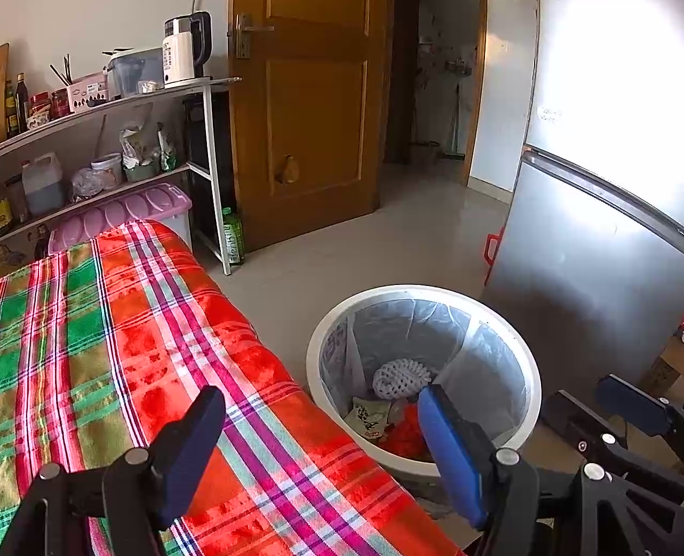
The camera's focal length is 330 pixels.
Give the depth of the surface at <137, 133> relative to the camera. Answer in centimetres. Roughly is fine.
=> 88 centimetres
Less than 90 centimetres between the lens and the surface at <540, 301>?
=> Yes
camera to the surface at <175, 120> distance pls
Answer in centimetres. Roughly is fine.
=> 112 centimetres
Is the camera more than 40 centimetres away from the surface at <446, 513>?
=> No
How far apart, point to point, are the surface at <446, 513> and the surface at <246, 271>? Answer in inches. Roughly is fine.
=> 45 inches
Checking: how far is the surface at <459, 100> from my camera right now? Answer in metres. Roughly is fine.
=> 3.13 metres
